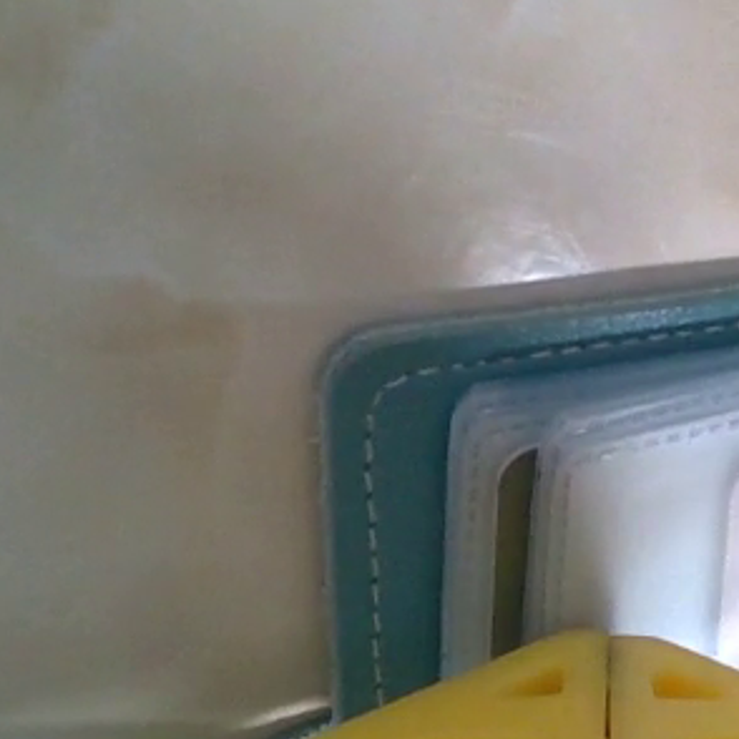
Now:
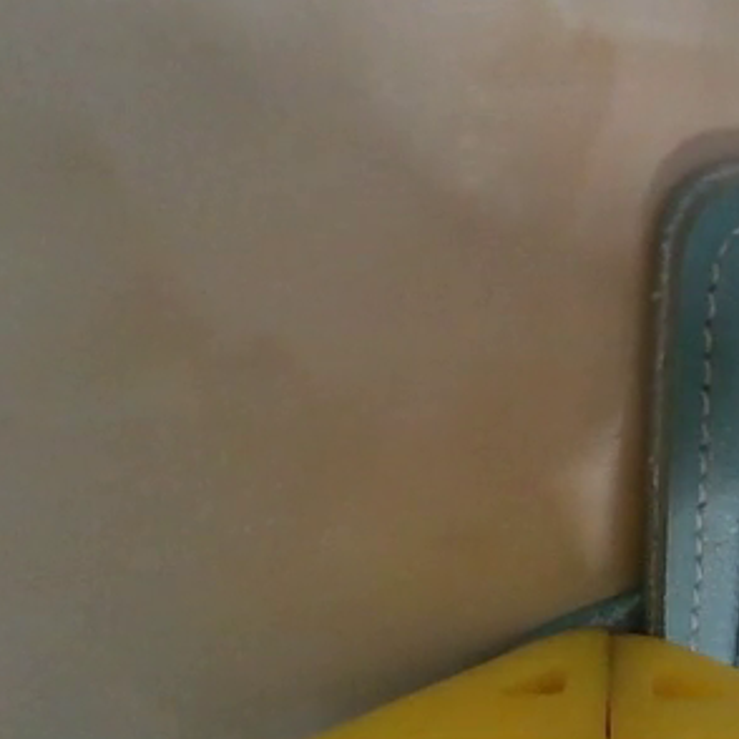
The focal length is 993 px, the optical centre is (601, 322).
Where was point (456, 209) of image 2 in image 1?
[95, 454]
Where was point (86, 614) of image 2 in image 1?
out of view
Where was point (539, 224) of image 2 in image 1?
[182, 459]
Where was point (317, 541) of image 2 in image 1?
[3, 738]
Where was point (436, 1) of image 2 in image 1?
[43, 295]
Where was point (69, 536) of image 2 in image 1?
out of view
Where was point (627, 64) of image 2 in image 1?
[245, 324]
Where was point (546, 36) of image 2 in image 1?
[159, 311]
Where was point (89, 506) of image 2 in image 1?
out of view
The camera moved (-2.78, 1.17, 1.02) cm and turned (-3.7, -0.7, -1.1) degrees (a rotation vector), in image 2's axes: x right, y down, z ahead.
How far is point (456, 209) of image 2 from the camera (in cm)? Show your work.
Same point in image 1: (95, 454)
Lens distortion: small
With the camera's turn undone = (95, 454) rotated by (3.7, 0.7, 1.1) degrees = (111, 379)
Parallax in x = 111 - 456 = -345 px
Pixels from centre = 111 - 601 = -490 px
Depth = (focal length * move right - pixels from centre * move ahead) / parallax = (993 * (-2.78) - (-490) * 1.02) / (-345) = (-2760.54 - (-499.8)) / (-345) = -2260.74 / (-345) = 6.6 cm
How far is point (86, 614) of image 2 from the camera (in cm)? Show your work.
Same point in image 1: out of view, so can't triangulate
Depth ~ 6.7 cm
